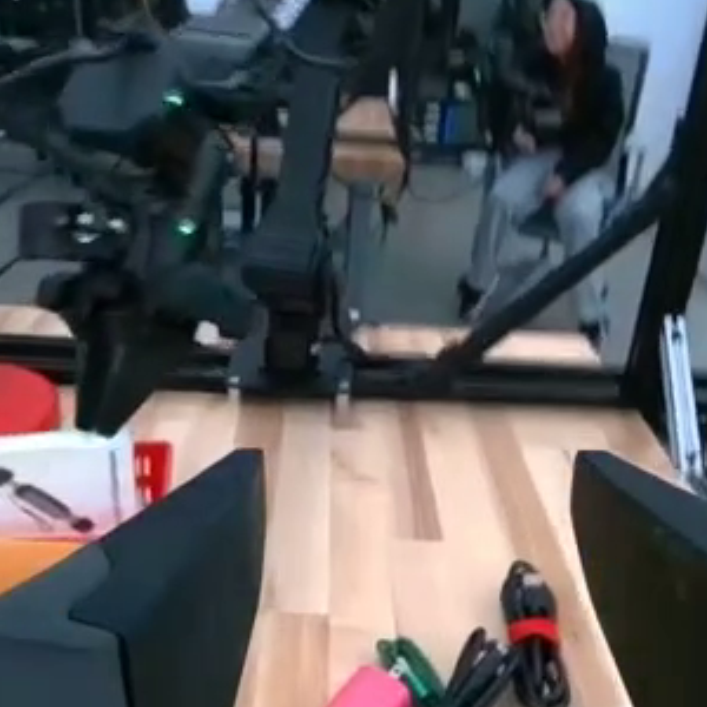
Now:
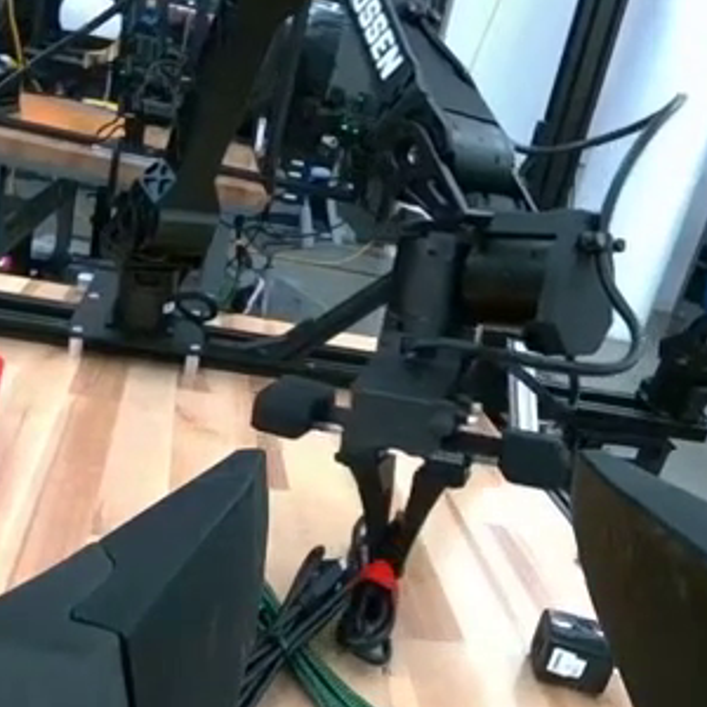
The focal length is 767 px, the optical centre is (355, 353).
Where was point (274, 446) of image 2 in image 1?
[427, 489]
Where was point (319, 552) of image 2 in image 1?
[479, 634]
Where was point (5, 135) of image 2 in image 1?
hidden
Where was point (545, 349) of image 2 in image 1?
moved
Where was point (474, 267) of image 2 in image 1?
moved
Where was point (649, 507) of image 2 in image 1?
on the gripper
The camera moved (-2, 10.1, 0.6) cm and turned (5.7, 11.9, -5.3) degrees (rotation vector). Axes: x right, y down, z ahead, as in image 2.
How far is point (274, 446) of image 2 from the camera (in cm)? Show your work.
Same point in image 1: (427, 489)
Lens distortion: small
With the camera's turn undone = (427, 489) rotated by (-5.7, -11.9, 5.3) degrees = (250, 569)
Disparity in y = 569 − 446 = 123 px
Pixels from centre = 569 − 353 = 216 px
Depth = (focal length × move down − pixels from centre × move ahead) / disparity = (767 × 10.1 − 216 × 0.6) / 123 = (7746.7 − 129.6) / 123 = 7617.1 / 123 = 61.9 cm
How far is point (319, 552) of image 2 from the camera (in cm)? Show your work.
Same point in image 1: (479, 634)
Lens distortion: small
With the camera's turn undone = (479, 634) rotated by (-5.7, -11.9, 5.3) degrees = (290, 725)
Disparity in y = 725 − 552 = 173 px
Pixels from centre = 725 − 353 = 372 px
Depth = (focal length × move down − pixels from centre × move ahead) / disparity = (767 × 10.1 − 372 × 0.6) / 173 = (7746.7 − 223.2) / 173 = 7523.5 / 173 = 43.5 cm
